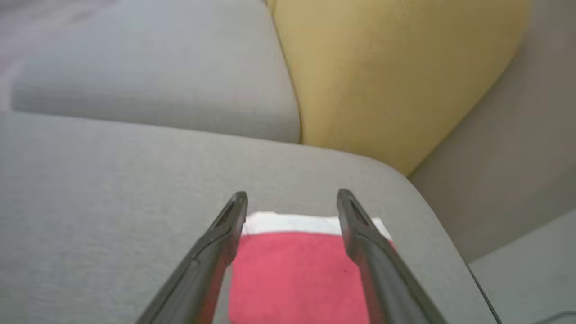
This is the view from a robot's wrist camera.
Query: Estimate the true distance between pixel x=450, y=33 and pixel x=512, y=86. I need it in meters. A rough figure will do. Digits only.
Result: 0.19
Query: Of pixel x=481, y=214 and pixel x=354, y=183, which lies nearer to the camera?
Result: pixel x=354, y=183
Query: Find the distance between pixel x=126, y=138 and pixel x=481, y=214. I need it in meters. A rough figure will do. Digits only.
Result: 0.64
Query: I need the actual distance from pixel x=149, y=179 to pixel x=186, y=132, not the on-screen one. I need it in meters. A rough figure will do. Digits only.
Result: 0.10
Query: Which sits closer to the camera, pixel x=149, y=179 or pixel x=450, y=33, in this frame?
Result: pixel x=149, y=179
